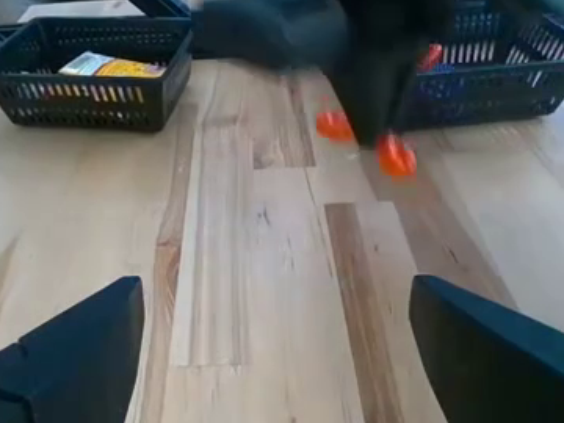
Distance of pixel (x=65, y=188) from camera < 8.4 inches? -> no
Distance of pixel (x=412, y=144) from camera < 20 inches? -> yes
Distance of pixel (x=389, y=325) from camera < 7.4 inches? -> no
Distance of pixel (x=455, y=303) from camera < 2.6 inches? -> no
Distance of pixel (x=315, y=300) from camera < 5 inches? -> no
